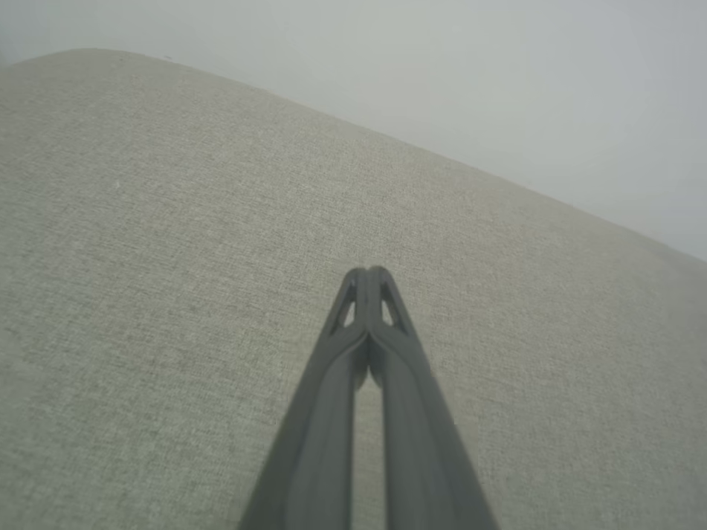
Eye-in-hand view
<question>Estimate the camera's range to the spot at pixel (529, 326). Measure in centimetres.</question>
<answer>Depth: 24.9cm.</answer>
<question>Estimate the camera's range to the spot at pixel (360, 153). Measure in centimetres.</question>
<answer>Depth: 37.0cm.</answer>
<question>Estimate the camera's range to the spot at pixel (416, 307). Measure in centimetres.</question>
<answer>Depth: 23.3cm.</answer>
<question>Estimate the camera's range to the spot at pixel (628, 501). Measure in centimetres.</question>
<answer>Depth: 18.7cm.</answer>
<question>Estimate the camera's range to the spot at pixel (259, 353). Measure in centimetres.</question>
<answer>Depth: 18.7cm.</answer>
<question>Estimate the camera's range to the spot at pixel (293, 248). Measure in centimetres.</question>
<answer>Depth: 24.1cm.</answer>
